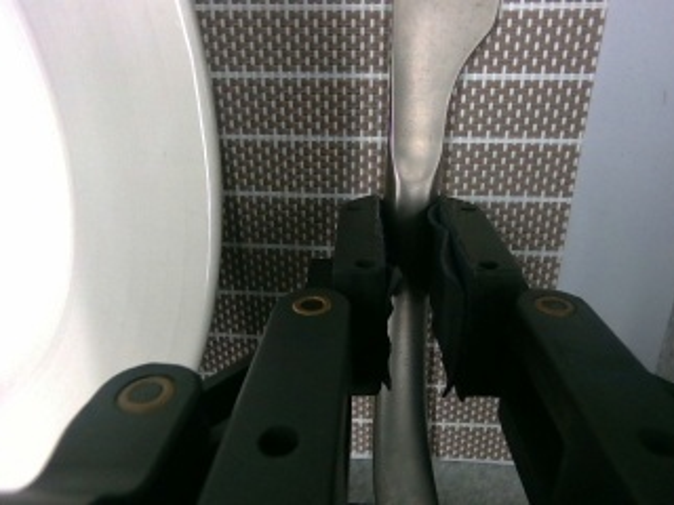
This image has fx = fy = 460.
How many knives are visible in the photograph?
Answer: One
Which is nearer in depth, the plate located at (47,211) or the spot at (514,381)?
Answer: The spot at (514,381)
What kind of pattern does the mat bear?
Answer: A woven pattern with pale lines
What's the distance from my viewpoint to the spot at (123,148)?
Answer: Approx. 86 millimetres
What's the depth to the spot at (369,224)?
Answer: Approx. 86 millimetres
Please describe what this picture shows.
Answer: A black robotic gripper is positioned around a metal table knife lying on a brown and white woven placemat, with part of a white plate visible on the left.
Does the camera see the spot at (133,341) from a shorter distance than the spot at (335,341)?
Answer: No
